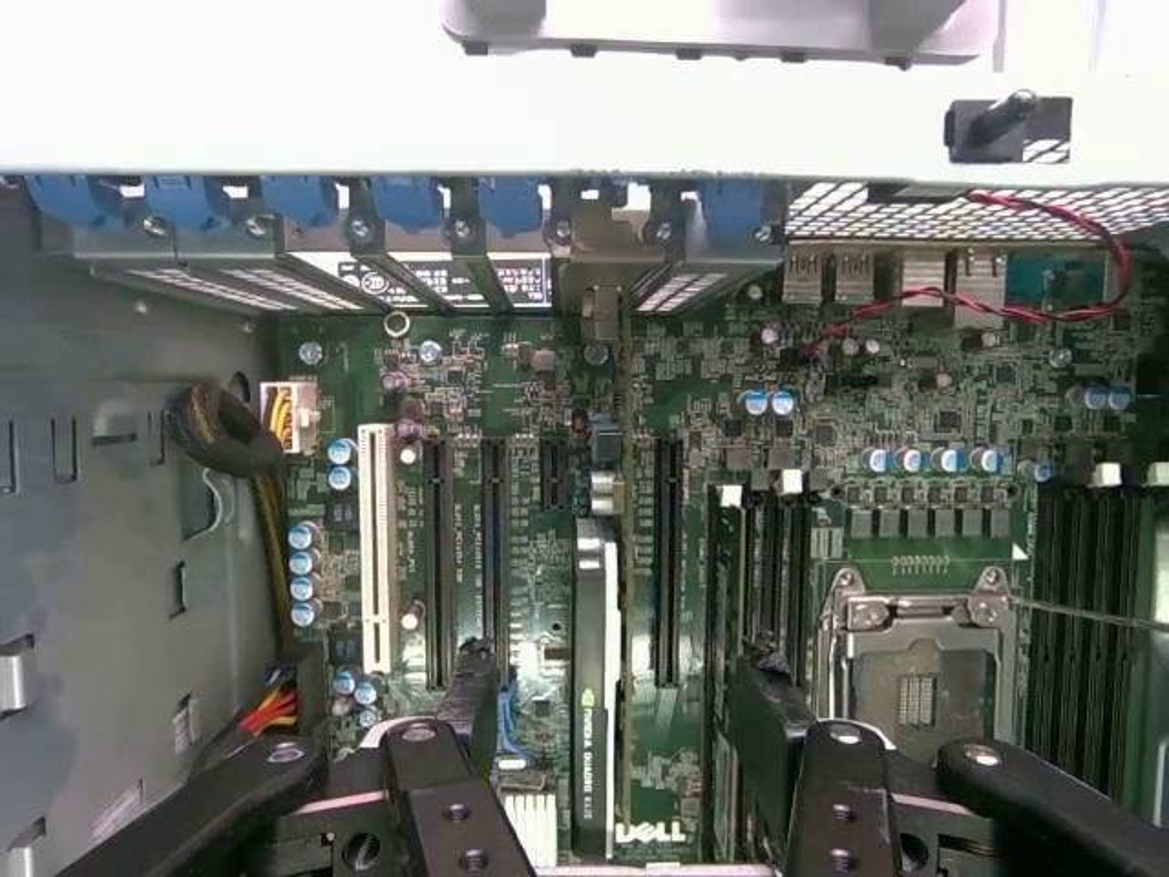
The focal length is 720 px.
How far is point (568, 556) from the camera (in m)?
0.261
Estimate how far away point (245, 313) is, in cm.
23.5
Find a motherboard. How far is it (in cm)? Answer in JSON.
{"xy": [618, 494], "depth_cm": 19.0}
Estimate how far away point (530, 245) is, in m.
0.148
